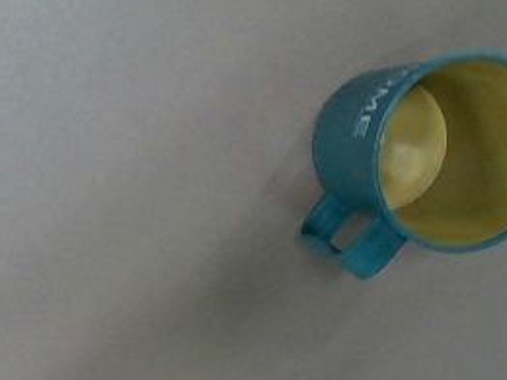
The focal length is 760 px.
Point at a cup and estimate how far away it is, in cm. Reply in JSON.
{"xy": [439, 149], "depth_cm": 40.4}
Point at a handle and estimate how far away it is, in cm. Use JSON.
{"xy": [367, 256], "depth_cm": 33.2}
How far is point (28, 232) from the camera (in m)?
0.387
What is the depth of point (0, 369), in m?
0.400
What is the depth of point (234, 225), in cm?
40.0
